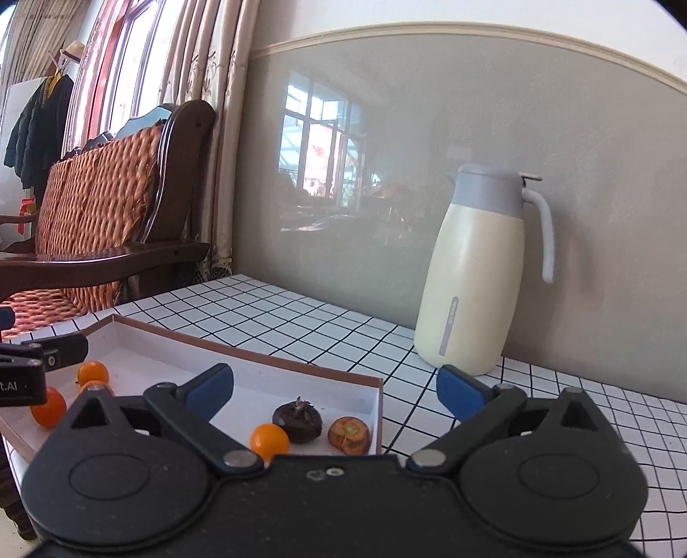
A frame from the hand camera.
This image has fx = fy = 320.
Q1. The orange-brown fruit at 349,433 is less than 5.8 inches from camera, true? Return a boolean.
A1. False

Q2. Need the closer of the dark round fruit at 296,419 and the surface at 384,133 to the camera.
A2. The dark round fruit at 296,419 sits closer.

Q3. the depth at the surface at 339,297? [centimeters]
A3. The camera is 65.3 centimeters from the surface at 339,297.

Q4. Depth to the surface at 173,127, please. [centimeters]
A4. It's about 57.3 centimeters away.

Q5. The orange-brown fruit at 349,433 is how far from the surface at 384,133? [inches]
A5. Somewhere around 19.9 inches.

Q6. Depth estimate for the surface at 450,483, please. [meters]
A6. Maybe 0.050 meters.

